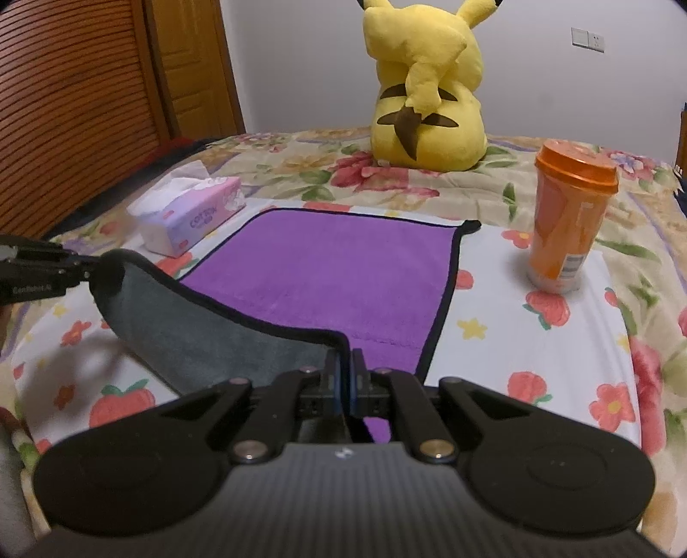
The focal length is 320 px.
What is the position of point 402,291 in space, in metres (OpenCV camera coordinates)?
(0.052, 0.009, 0.290)

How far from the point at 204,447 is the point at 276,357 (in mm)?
120

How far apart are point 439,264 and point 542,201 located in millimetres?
123

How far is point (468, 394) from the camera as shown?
79 millimetres

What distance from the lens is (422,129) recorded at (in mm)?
521

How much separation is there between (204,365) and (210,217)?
0.310 meters

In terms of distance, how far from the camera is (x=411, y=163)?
570 millimetres

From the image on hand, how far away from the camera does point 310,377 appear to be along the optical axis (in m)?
0.097

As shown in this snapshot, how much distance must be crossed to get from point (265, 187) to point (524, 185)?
502 mm

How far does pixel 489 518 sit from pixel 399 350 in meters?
0.205

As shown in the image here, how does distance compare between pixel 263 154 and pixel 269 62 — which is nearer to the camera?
pixel 263 154

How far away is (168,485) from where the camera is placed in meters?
0.040

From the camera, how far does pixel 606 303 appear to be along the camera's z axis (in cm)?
24.4

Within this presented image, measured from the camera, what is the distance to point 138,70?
658 mm

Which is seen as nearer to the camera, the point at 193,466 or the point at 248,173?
the point at 193,466

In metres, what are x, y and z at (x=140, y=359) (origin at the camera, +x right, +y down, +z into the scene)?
(-0.199, 0.075, 0.257)

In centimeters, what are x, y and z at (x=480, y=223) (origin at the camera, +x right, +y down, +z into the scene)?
(16.9, -7.3, 37.0)

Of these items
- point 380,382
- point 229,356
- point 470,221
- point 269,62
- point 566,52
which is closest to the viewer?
point 380,382

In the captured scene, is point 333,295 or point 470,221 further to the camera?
point 470,221

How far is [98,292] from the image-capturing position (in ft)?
0.700

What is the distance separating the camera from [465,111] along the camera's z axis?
0.527 metres

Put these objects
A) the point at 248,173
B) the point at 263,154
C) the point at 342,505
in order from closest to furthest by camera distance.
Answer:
the point at 342,505, the point at 248,173, the point at 263,154

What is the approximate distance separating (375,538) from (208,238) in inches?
17.85
